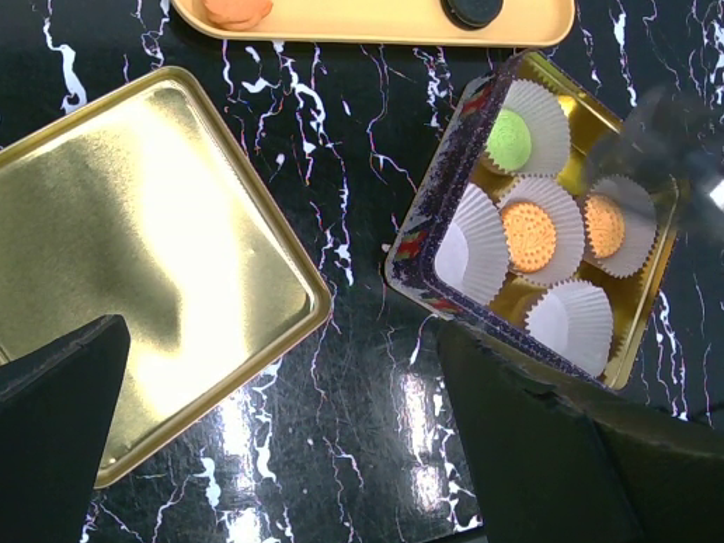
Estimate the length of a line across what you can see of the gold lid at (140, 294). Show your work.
Physical size ~ 17.9 cm
Edges: (28, 137), (218, 403)
Apparent size = sqrt((218 - 28)**2 + (403 - 137)**2) = 327 px
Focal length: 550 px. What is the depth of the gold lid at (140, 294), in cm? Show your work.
Distance = focal length * physical size / apparent size = 550 * 17.9 / 327 = 30.1 cm
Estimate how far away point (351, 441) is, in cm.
34.6
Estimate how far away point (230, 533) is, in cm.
31.7
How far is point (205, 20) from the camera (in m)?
0.326
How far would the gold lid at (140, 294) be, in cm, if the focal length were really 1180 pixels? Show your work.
Distance = focal length * physical size / apparent size = 1180 * 17.9 / 327 = 64.6 cm
